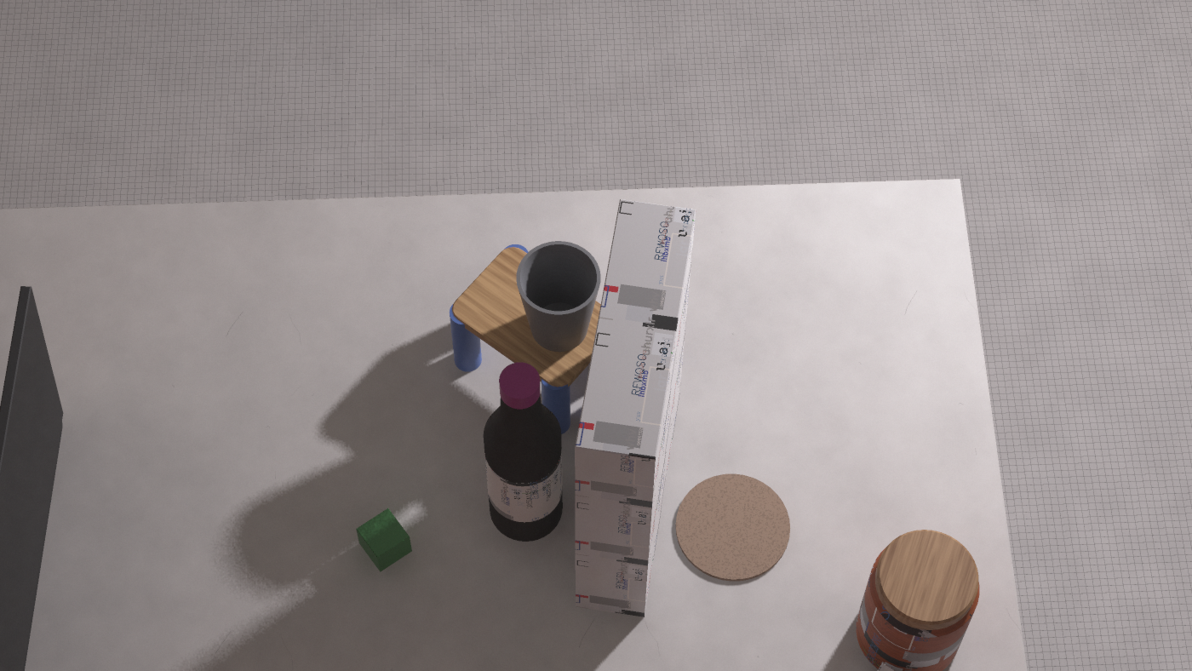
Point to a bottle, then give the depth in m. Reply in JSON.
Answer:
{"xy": [523, 458], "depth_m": 1.704}

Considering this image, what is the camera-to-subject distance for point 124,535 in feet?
6.020

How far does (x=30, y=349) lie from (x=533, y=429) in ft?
1.263

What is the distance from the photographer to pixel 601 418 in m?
1.553

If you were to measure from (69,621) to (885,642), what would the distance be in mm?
647

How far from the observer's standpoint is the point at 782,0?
9.735 ft

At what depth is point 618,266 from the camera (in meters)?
1.610

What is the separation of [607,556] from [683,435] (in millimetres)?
205

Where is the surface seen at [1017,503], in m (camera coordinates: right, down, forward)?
(0.492, 0.196, 2.630)

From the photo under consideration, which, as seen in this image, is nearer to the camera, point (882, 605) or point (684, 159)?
point (882, 605)

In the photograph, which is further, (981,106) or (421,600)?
(981,106)

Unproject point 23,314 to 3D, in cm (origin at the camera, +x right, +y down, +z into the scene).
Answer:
(-42.5, -1.5, 167.3)

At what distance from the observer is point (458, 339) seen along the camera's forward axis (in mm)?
1858

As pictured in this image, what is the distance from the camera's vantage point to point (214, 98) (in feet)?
9.478

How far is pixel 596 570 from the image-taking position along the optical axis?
1732 mm

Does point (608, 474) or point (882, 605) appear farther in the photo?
point (882, 605)

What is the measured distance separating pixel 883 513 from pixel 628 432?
1.236 feet

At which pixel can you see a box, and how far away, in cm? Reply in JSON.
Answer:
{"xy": [631, 406], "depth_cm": 155.7}

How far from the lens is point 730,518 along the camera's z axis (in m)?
1.841
